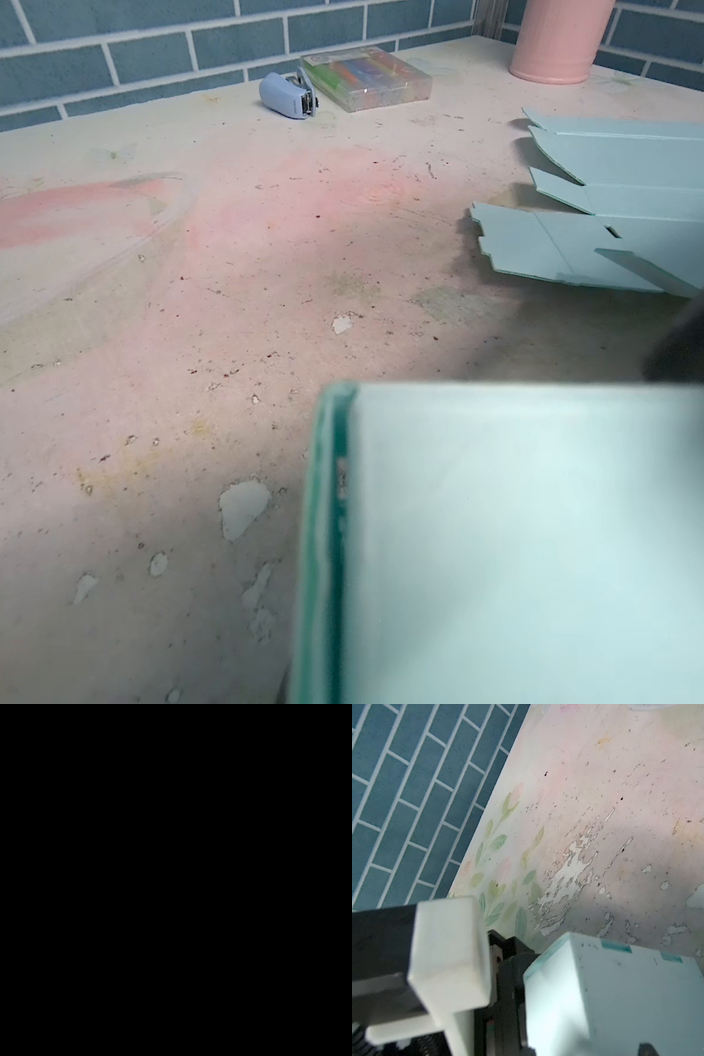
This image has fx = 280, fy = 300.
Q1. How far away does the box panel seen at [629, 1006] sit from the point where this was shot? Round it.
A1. Roughly 11 centimeters.

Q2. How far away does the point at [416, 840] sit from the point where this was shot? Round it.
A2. Roughly 62 centimeters.

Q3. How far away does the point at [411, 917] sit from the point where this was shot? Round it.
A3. Roughly 11 centimeters.

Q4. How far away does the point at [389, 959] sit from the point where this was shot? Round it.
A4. Roughly 10 centimeters.

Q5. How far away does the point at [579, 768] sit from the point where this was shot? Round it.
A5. Roughly 36 centimeters.

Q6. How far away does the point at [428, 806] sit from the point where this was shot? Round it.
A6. Roughly 61 centimeters.

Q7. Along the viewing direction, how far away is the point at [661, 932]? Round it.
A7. Roughly 19 centimeters.

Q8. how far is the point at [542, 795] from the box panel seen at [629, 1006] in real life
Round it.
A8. Roughly 35 centimeters.

